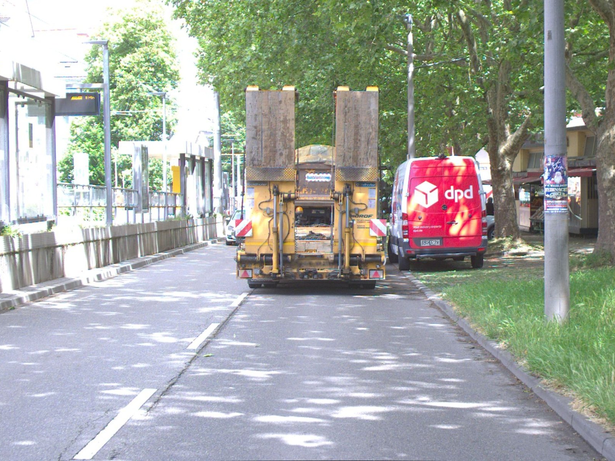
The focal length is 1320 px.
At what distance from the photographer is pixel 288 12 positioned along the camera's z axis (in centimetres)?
3351

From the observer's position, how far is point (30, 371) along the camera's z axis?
12.1m

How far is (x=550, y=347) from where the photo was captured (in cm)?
1154

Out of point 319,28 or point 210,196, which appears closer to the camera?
point 319,28

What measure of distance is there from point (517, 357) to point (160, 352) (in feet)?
12.6

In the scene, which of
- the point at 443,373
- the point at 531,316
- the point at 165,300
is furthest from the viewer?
the point at 165,300

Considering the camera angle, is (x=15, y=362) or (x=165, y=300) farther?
(x=165, y=300)

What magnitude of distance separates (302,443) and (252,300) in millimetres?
12673

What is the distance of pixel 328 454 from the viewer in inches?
324

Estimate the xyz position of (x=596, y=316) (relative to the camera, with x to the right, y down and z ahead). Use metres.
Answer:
(3.09, 0.92, 14.06)

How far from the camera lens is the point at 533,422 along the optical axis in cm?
945

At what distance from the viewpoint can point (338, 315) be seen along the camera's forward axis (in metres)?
18.5

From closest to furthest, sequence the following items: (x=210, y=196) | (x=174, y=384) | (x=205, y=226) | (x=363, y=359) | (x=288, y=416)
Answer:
(x=288, y=416)
(x=174, y=384)
(x=363, y=359)
(x=205, y=226)
(x=210, y=196)

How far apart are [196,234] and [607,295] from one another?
30.2m

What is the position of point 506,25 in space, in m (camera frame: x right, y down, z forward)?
(5.85, -6.01, 38.71)

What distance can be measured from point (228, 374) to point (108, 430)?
310cm

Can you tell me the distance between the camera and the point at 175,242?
39432 mm

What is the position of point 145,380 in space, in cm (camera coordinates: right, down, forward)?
(-142, 131, 1160)

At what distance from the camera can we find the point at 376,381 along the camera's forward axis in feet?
38.4

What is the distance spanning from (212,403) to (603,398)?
314cm

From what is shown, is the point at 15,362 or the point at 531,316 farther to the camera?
the point at 531,316

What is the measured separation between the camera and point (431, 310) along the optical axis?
64.4 feet

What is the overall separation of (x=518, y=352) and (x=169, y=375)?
3444mm
